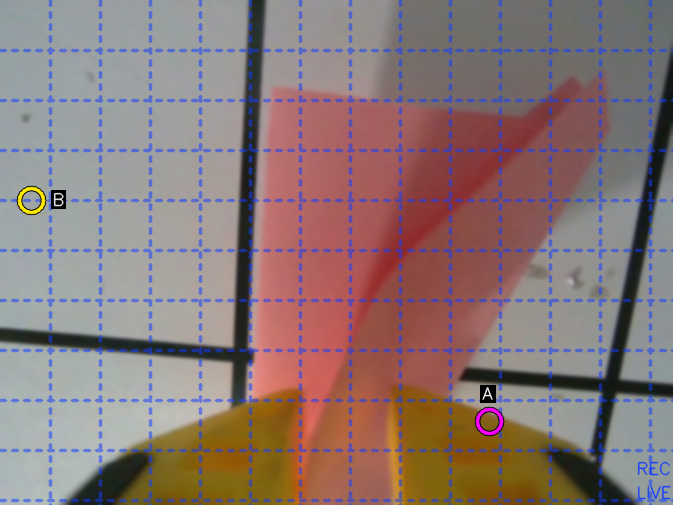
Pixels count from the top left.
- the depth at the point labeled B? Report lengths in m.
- 0.104 m
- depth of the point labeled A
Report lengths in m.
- 0.072 m
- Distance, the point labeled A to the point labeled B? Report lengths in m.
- 0.117 m
